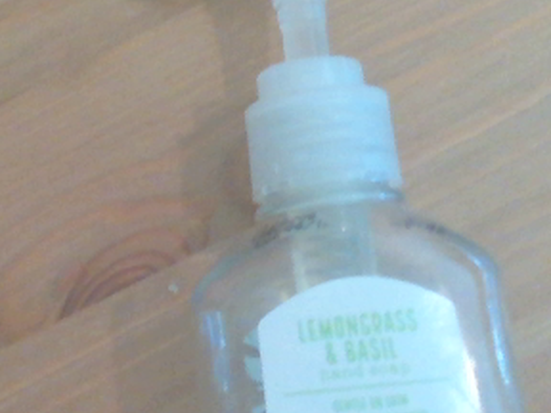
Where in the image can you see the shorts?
I'd need a view that shows the shorts, and this one doesn't.

Based on this photo, what's the distance between the spot at (71, 92) and the sanitizer located at (368, 394)? Round it.
roughly 9 centimeters

Report the depth value at the spot at (113, 73). Round it.
It's about 24 centimeters away.

If I'm looking through this camera, how far away is the spot at (247, 104)? Round it.
Around 24 centimeters.

